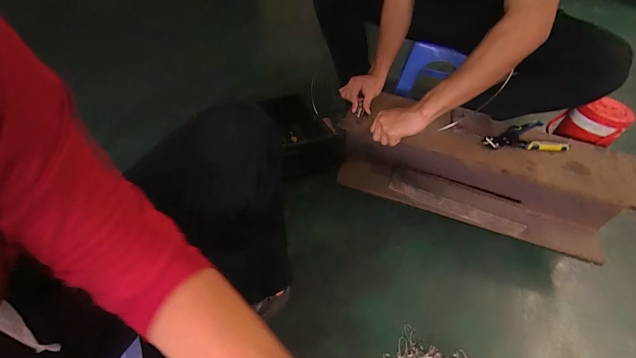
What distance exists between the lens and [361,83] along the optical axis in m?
0.785

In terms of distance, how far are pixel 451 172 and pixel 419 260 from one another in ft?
0.895

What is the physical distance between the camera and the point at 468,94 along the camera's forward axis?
1.919ft

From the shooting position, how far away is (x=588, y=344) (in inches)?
25.26

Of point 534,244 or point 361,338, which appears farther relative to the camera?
point 534,244

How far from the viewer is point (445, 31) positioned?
1.084 m

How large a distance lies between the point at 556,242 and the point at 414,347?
52.1 centimetres

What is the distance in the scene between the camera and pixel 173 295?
0.249m

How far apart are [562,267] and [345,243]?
1.803 ft

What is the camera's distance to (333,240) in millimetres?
763

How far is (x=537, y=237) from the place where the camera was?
816 millimetres

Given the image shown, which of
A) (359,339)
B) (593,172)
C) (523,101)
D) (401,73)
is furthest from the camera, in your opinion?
(401,73)

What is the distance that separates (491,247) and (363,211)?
1.101ft

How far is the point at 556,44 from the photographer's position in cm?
67.8

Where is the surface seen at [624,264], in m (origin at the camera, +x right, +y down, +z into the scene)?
(0.792, 0.222, 0.786)

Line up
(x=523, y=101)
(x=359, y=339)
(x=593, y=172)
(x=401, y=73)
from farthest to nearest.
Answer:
(x=401, y=73), (x=523, y=101), (x=593, y=172), (x=359, y=339)

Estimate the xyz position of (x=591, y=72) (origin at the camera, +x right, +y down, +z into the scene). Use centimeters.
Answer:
(61.6, -23.9, 68.6)

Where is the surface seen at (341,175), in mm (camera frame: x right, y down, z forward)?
(74, -10, 956)

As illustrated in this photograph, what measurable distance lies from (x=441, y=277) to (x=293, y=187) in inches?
16.88

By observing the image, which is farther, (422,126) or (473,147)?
(473,147)

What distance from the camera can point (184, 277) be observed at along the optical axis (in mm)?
258

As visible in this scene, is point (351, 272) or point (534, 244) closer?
point (351, 272)

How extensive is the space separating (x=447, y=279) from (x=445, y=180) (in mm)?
285
